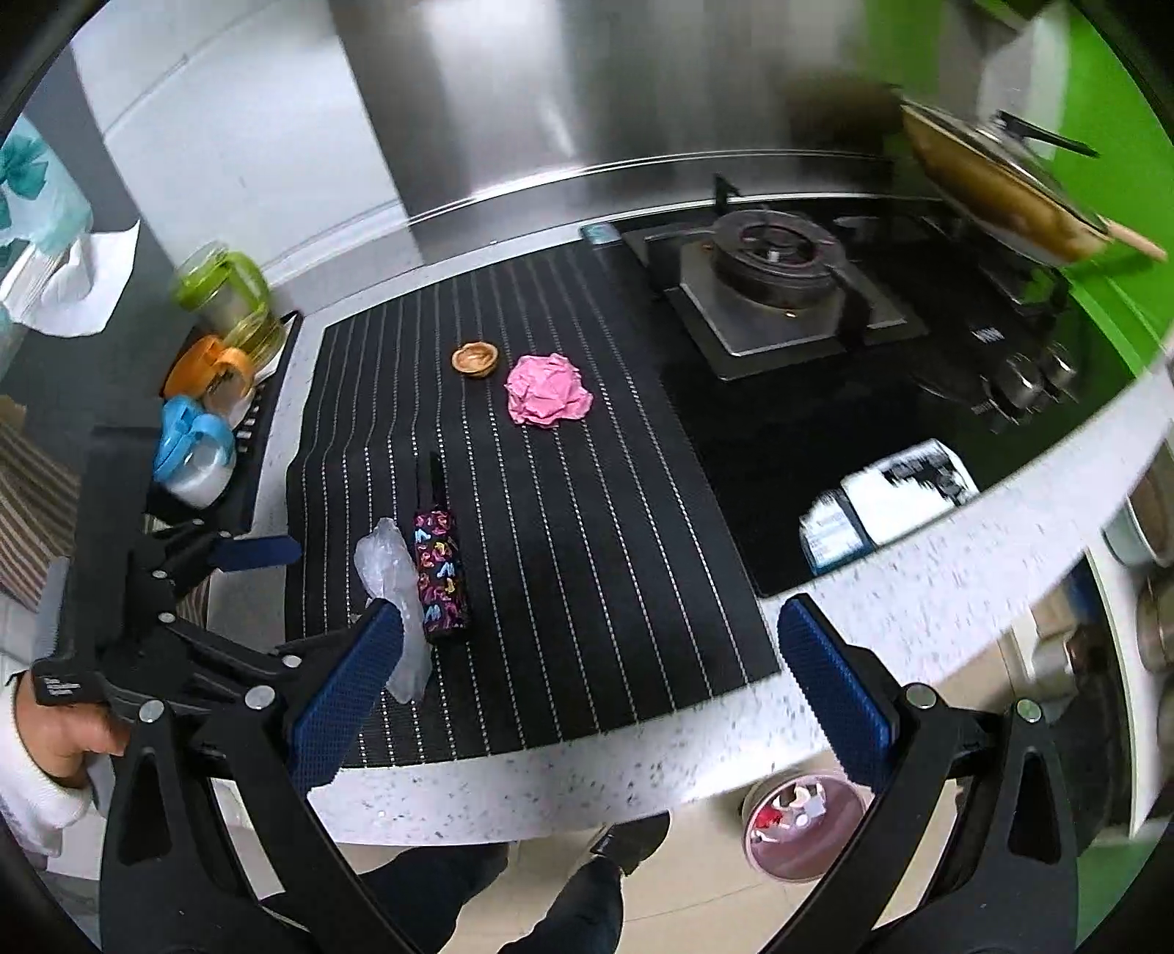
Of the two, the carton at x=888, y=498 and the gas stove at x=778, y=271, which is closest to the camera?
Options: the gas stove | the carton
the carton
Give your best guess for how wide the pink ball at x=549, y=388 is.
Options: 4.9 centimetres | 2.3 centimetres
4.9 centimetres
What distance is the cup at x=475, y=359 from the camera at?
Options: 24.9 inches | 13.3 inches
13.3 inches
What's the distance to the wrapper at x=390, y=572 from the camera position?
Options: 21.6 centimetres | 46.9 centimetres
21.6 centimetres
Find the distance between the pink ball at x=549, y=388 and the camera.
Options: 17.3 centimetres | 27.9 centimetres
27.9 centimetres
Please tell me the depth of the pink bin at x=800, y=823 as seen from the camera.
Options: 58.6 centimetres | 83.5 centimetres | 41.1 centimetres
58.6 centimetres
